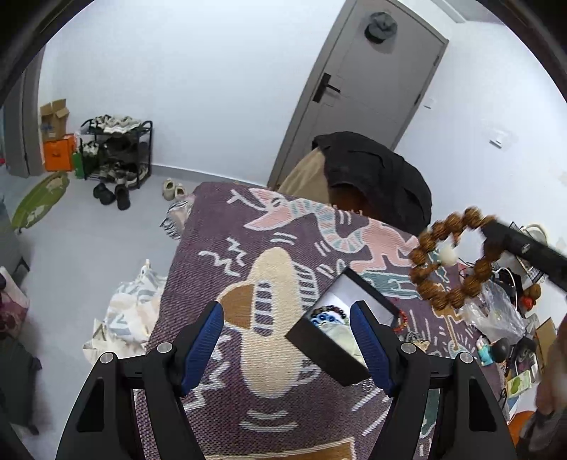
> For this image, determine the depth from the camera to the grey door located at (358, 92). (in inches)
~48.1 inches
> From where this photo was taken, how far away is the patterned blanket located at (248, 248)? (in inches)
~13.1 inches
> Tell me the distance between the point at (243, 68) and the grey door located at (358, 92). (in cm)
~81.8 centimetres
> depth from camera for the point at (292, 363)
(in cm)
~22.8 centimetres
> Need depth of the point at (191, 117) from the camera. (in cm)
~127.3 centimetres
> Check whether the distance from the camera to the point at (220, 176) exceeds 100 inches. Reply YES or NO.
NO
